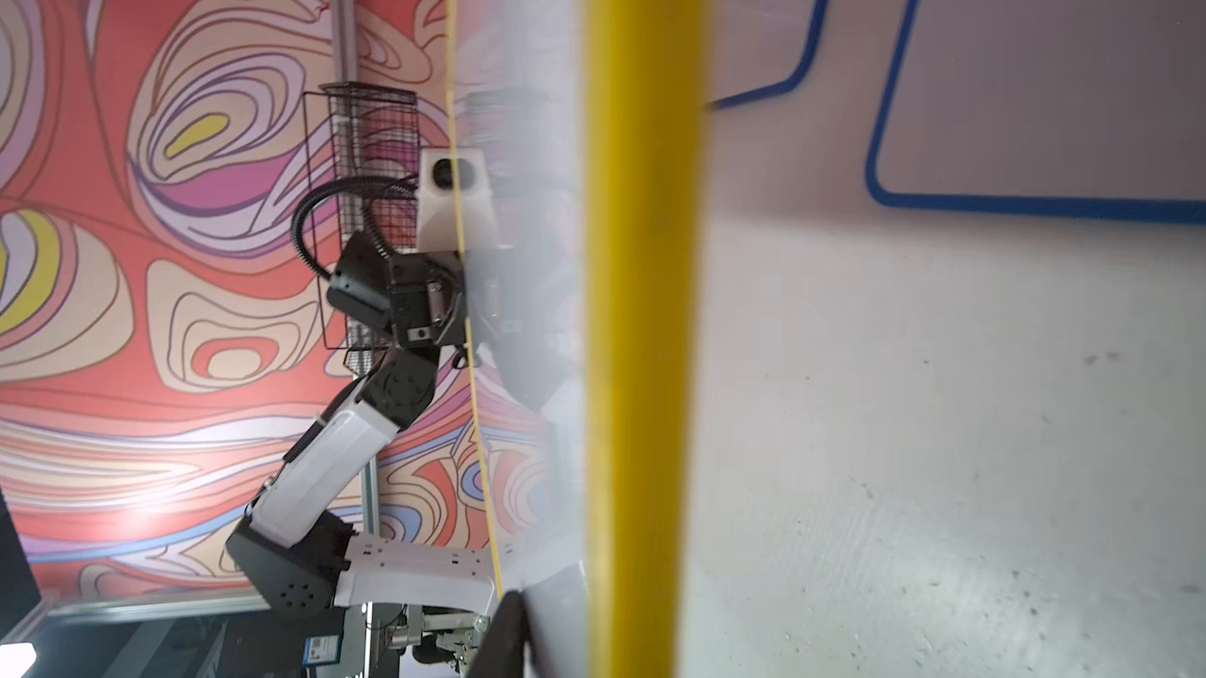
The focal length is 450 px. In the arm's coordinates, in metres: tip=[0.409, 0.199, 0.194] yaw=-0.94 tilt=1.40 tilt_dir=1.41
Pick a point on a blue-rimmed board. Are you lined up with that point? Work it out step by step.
Blue-rimmed board: at (1057, 104)
Going straight down, the gripper lands at: (1150, 589)
Gap right in the picture ≈ 0.022 m, ignoring height (the point only appears left of the landing spot because of the viewpoint)
Gap up in the picture ≈ 0.147 m
Picture right, in the arm's axes = (cos(yaw), sin(yaw)) = (cos(-0.94), sin(-0.94)) = (0.590, -0.808)
Picture up, in the arm's axes = (-sin(yaw), cos(yaw)) = (0.808, 0.590)
Move = gap right * picture right + gap up * picture up = 0.022 * (0.590, -0.808) + 0.147 * (0.808, 0.590) = (0.132, 0.069) m
New position = tip + move = (0.409, 0.199) + (0.132, 0.069) = (0.541, 0.268) m
Distance to move = sqrt(0.132^2 + 0.069^2) = 0.149 m
Lined up (within 0.02 m)? 0.149 >= 0.02, so no
